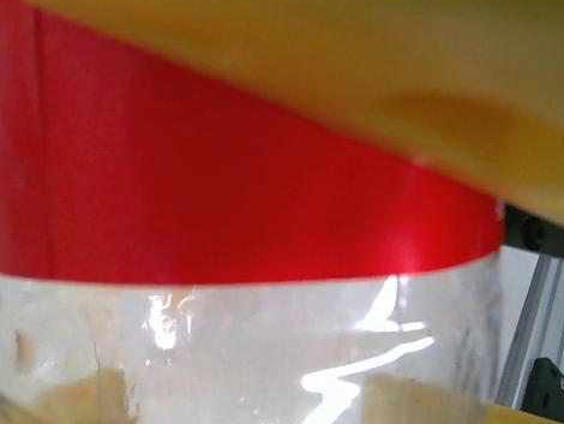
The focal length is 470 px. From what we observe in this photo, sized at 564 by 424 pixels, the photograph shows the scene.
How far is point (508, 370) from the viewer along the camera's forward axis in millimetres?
458

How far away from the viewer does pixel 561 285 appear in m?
0.57

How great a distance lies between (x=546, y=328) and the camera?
20.41 inches

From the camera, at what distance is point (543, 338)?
0.51 metres

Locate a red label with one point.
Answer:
(213, 191)
